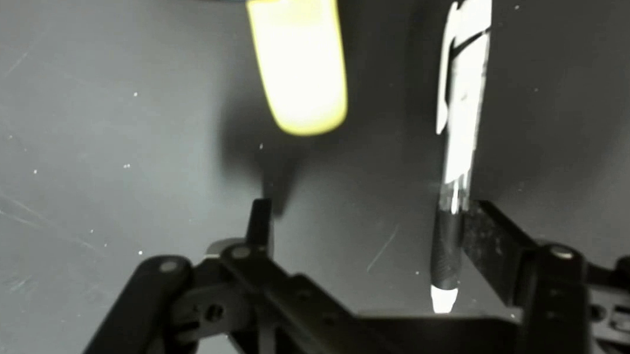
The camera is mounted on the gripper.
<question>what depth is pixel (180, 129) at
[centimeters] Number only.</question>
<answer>16.1</answer>
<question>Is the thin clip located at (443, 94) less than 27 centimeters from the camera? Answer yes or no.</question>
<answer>yes</answer>
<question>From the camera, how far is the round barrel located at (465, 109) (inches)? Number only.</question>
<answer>6.1</answer>
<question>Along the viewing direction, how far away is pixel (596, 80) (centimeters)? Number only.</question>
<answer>15.8</answer>
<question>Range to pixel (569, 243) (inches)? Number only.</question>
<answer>7.2</answer>
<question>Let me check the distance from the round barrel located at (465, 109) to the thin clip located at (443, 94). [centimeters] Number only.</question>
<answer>0.9</answer>
